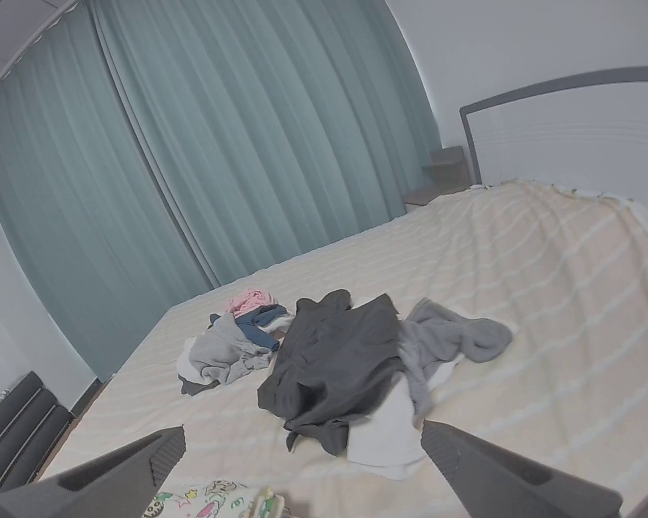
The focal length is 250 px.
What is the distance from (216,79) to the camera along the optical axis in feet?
4.24

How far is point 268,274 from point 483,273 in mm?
938

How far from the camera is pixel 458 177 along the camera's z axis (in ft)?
4.74

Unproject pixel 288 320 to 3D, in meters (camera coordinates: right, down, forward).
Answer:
(-0.090, 0.160, 0.642)

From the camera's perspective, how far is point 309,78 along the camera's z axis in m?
1.37

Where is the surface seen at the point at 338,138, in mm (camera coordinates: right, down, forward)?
(95, -726, 1499)

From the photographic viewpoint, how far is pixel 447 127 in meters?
1.43

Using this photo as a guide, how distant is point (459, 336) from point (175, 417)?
0.62 meters

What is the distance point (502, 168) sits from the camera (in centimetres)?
107.9

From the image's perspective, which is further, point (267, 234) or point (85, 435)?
point (267, 234)

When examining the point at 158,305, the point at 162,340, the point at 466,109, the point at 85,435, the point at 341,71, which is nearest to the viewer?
the point at 85,435

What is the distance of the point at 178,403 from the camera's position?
0.51 meters

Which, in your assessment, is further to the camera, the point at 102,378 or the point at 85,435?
the point at 102,378

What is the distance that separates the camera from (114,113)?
1214mm

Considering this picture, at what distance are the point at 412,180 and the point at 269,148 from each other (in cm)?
94.2

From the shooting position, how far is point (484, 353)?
361 millimetres

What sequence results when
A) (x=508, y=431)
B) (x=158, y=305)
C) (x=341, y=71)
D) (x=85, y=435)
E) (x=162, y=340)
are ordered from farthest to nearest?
(x=158, y=305) → (x=341, y=71) → (x=162, y=340) → (x=85, y=435) → (x=508, y=431)

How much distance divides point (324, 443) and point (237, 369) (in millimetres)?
343

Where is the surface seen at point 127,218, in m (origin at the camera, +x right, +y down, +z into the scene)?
(-1.300, -0.324, 1.424)

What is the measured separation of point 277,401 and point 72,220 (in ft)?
6.87

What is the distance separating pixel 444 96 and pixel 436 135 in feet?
0.96

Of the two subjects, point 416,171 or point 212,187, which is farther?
point 416,171

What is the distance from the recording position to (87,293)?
4.943 feet
